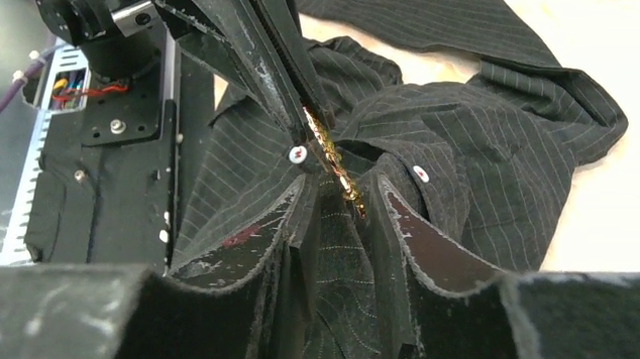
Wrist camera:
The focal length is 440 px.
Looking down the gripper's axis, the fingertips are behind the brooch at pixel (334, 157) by 1.1 centimetres.
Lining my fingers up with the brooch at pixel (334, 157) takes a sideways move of 0.3 centimetres left.
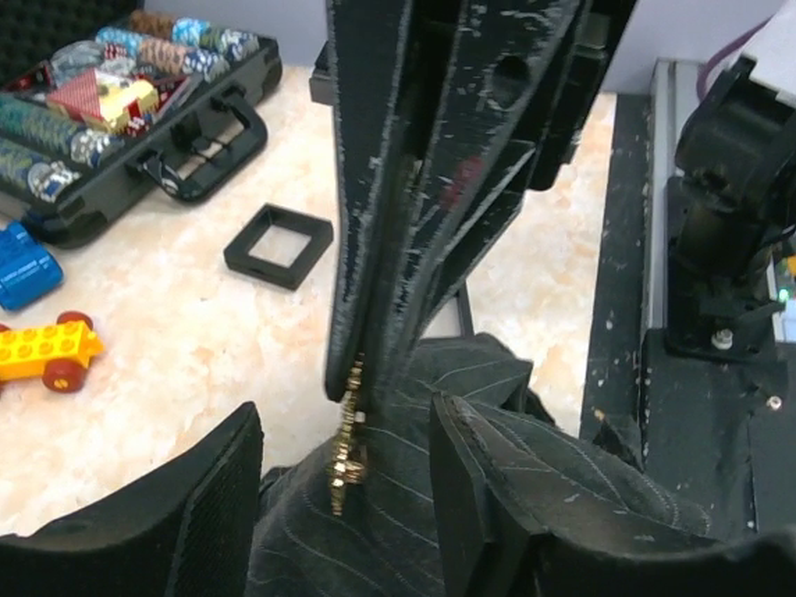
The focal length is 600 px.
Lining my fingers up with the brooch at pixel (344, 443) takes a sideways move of 0.2 centimetres left.
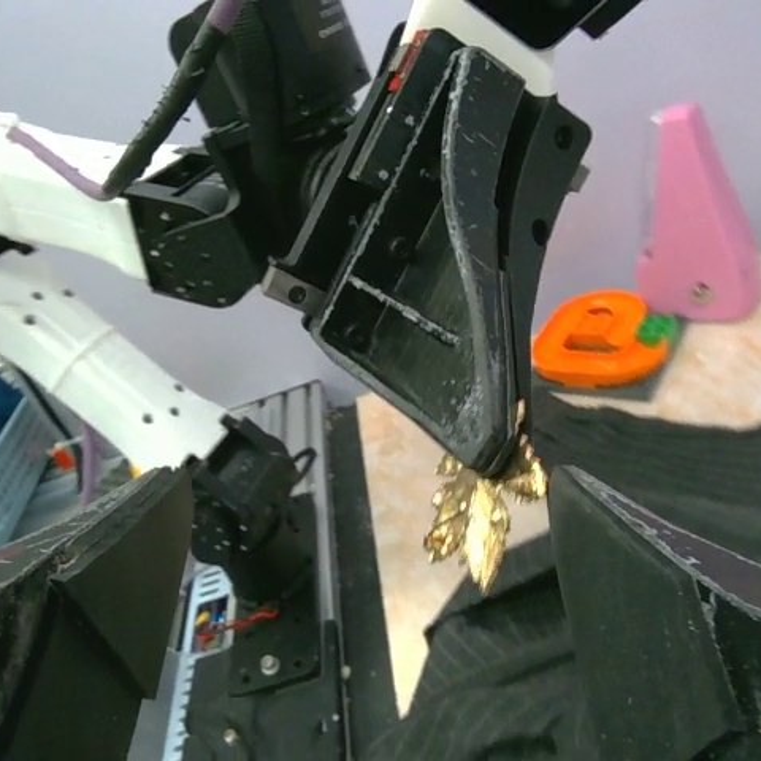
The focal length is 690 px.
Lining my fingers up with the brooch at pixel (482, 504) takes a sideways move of 2.8 centimetres right.
